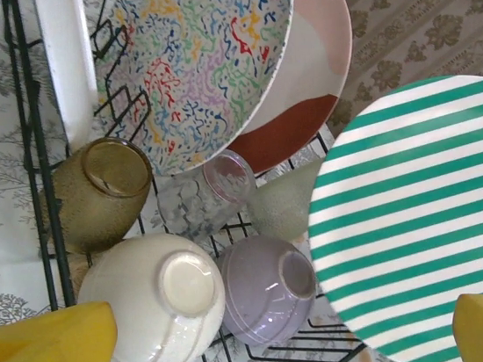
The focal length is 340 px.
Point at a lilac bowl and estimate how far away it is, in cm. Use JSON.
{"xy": [269, 277], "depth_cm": 31.5}
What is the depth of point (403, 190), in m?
0.29
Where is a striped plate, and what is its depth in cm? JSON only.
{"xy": [431, 210], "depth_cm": 28.5}
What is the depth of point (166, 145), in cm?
32.0
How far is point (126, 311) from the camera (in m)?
0.23
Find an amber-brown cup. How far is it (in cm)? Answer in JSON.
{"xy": [103, 182], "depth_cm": 22.5}
